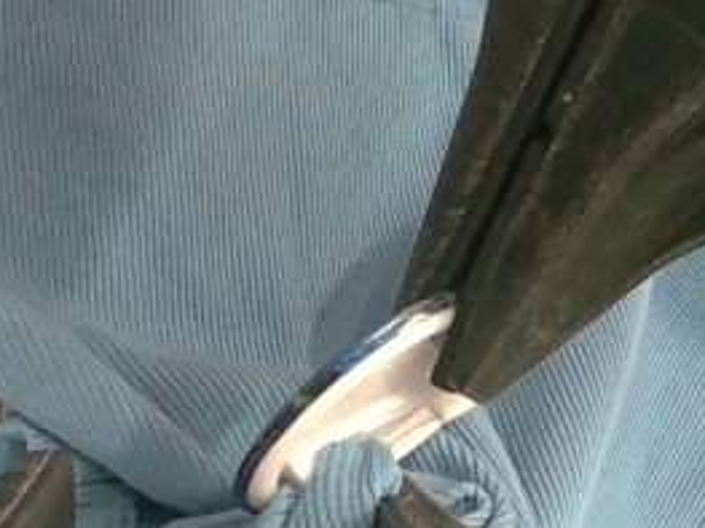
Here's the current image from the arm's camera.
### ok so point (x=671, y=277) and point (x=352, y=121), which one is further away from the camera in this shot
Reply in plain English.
Point (x=671, y=277).

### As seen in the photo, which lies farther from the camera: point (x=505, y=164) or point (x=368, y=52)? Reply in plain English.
Point (x=368, y=52) is the more distant one.

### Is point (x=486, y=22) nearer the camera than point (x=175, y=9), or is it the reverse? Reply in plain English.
point (x=486, y=22)

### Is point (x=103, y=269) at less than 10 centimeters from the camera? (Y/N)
N

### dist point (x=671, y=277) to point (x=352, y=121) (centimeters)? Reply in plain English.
Close to 10.8 centimeters.

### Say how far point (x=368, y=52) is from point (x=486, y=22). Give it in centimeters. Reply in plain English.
Close to 13.6 centimeters.

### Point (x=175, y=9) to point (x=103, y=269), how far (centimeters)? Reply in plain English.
Roughly 5.7 centimeters in a straight line.

